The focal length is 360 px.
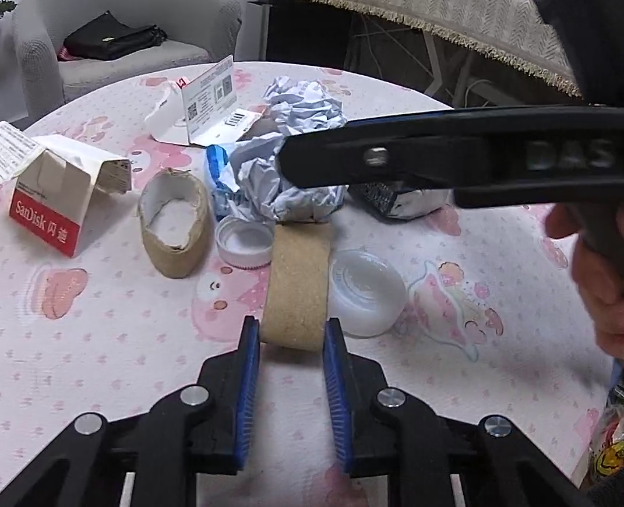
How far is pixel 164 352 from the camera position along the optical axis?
4.97 inches

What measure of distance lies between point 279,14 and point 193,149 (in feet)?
4.643

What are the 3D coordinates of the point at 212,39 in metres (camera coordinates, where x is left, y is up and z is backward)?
(0.308, 0.674, -0.955)

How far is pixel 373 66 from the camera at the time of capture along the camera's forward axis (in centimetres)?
152.3

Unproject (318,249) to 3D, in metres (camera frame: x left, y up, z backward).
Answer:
(-0.003, 0.001, -0.135)

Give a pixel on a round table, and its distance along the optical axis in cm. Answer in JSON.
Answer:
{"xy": [107, 376], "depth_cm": 11.4}

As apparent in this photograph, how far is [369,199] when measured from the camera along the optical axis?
207mm

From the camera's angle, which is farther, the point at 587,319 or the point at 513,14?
the point at 513,14

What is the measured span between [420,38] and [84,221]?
4.958 feet

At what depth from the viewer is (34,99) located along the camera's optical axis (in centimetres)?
67.1

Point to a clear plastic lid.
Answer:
(366, 286)

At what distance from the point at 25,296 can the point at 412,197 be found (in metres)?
0.205

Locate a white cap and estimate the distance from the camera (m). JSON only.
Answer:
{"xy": [244, 242], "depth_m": 0.161}

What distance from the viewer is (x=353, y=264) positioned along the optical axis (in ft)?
0.490

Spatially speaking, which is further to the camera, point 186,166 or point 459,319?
point 186,166

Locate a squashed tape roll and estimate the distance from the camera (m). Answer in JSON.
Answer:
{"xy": [174, 225], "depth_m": 0.176}

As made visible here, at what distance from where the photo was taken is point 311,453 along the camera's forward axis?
0.108 metres

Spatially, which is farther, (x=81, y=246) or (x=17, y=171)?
(x=81, y=246)

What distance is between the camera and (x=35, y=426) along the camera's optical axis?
0.091 m

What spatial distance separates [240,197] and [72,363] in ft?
0.340

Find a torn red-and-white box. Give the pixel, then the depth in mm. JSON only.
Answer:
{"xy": [52, 207], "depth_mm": 151}

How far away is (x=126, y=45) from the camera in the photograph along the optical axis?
2.946 ft
